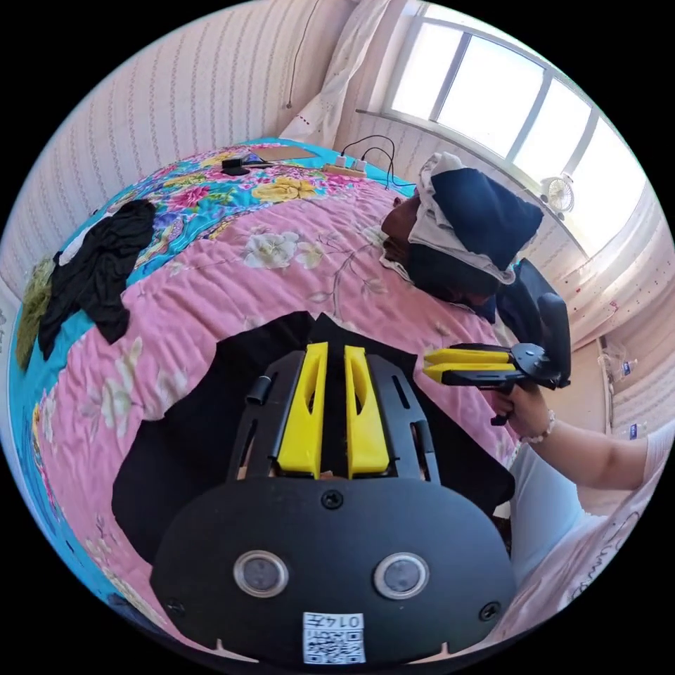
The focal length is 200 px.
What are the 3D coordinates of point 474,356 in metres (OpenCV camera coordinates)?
(0.165, 0.015, 0.210)

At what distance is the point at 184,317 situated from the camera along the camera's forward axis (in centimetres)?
25.8

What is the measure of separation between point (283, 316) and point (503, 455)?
0.463 meters

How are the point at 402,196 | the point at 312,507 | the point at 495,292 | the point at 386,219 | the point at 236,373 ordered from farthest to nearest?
the point at 402,196
the point at 386,219
the point at 495,292
the point at 236,373
the point at 312,507

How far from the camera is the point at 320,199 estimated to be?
0.494m

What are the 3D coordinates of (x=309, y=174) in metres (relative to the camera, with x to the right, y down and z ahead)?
(-0.117, -0.655, 0.592)

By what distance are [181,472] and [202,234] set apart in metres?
0.482

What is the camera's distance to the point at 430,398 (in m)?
0.278

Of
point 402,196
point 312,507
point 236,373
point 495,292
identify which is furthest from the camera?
point 402,196

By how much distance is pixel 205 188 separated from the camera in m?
0.455

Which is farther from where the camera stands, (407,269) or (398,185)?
(398,185)

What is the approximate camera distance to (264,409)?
3.05 inches

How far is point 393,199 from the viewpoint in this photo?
1.884ft

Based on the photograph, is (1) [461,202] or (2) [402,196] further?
(2) [402,196]

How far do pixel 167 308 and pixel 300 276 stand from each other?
0.795 feet

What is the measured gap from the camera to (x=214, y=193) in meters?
0.442

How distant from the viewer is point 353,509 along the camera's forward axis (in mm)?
43

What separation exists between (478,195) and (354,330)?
0.342 m

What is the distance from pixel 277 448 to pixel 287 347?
21.1cm

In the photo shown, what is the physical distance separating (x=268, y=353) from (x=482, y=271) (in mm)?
409

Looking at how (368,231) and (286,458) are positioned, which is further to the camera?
(368,231)

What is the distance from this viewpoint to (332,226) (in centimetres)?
42.0

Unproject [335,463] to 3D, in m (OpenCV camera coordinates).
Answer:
(-0.005, 0.142, 0.212)
